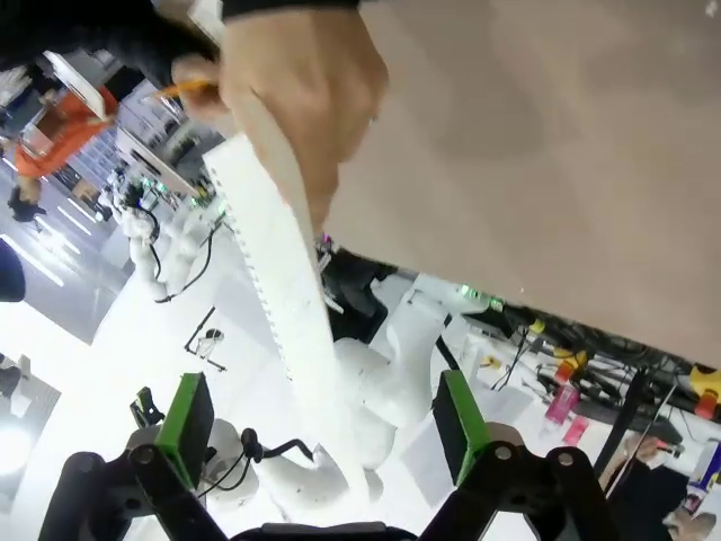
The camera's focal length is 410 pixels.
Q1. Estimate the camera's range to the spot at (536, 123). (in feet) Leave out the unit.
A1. 0.8

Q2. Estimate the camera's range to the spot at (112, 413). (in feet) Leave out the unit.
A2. 9.3

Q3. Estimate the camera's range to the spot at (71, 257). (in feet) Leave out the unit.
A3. 12.4

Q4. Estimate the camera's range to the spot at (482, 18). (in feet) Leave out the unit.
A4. 0.6

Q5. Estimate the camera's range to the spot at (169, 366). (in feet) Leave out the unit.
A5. 8.9

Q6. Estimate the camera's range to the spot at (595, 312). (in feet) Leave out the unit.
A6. 1.4

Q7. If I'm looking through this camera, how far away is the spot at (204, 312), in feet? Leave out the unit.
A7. 8.8

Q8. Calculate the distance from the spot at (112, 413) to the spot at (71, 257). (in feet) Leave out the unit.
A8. 6.7

